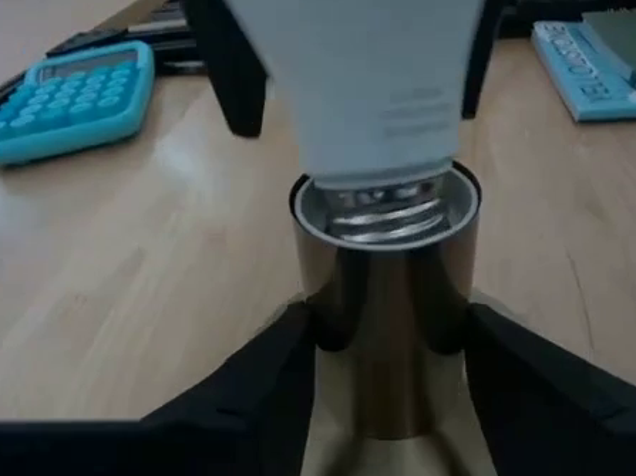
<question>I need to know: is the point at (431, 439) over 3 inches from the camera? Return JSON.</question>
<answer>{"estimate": true}</answer>
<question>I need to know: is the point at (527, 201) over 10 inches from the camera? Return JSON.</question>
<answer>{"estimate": false}</answer>
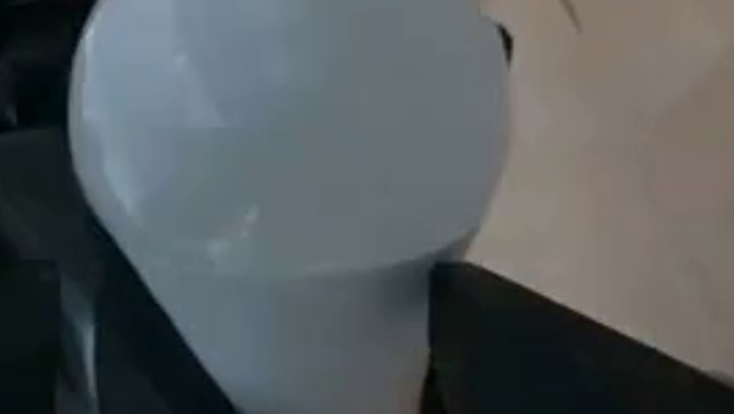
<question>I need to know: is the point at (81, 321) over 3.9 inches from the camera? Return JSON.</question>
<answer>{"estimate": true}</answer>
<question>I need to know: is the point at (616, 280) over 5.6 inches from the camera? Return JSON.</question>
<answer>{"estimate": true}</answer>
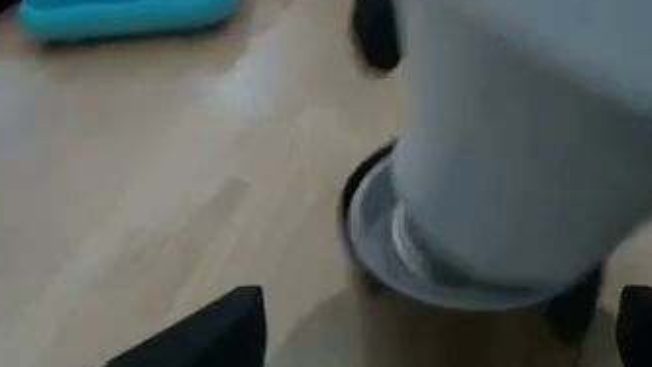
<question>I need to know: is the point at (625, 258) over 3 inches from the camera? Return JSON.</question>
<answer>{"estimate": true}</answer>
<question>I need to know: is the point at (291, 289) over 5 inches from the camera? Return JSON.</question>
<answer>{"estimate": true}</answer>
